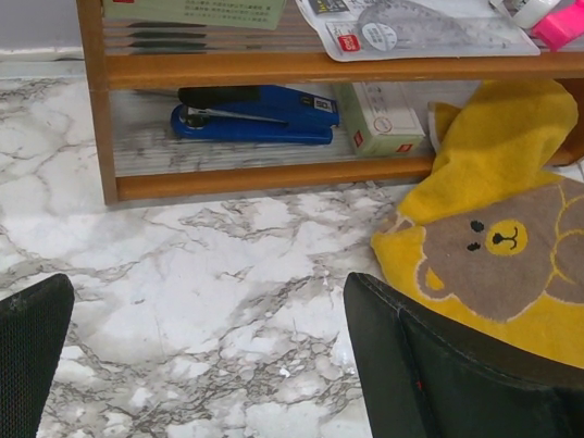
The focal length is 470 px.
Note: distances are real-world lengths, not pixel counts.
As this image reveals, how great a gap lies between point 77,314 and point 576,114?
1.549 feet

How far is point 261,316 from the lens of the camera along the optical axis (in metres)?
0.385

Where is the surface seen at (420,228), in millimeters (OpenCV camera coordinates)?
(106, 9, 416)

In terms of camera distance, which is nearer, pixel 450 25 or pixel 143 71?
pixel 143 71

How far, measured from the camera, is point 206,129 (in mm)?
422

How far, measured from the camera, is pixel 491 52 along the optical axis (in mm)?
354

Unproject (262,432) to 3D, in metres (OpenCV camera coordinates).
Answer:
(-0.023, 0.158, 0.347)

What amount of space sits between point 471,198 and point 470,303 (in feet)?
0.332

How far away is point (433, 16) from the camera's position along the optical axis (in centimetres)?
35.5

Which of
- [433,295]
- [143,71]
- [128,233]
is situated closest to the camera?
[143,71]

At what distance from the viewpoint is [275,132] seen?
0.439m

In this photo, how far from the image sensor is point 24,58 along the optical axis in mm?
426

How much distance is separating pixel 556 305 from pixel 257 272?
0.907ft

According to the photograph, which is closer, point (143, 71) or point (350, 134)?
point (143, 71)

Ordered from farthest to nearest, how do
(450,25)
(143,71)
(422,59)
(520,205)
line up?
(520,205)
(450,25)
(422,59)
(143,71)

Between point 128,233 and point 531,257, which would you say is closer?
point 128,233

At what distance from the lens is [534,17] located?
1.217ft

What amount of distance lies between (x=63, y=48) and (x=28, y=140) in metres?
0.117

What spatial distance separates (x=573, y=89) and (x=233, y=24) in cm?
38.6

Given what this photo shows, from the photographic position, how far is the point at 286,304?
39.6cm

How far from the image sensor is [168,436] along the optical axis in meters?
0.326

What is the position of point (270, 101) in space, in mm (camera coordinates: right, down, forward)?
(-20, -101, 409)

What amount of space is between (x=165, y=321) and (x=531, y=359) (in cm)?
31.2
